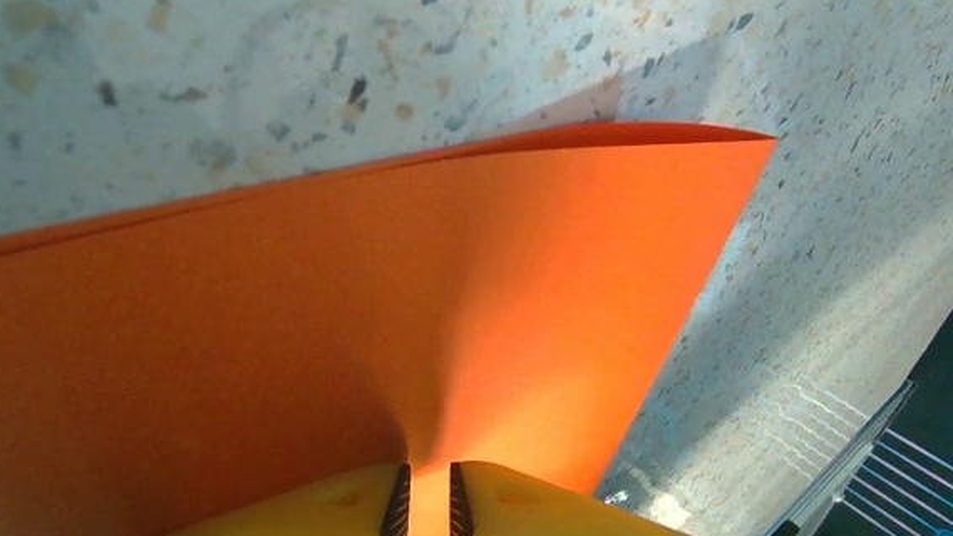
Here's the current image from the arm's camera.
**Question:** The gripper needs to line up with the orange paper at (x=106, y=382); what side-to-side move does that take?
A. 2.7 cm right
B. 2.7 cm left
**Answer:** B. 2.7 cm left

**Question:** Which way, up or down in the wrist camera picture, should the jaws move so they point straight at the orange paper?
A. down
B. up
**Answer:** B. up

